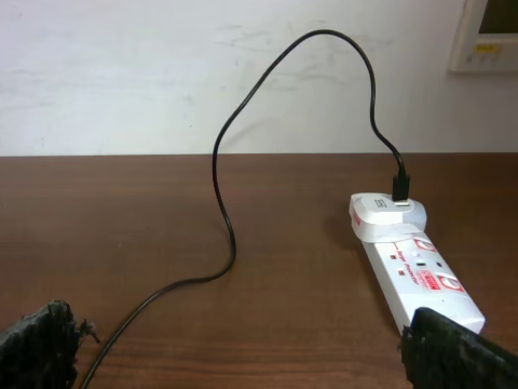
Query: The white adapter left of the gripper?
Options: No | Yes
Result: No
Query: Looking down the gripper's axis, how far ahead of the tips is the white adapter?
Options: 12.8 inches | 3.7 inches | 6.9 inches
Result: 6.9 inches
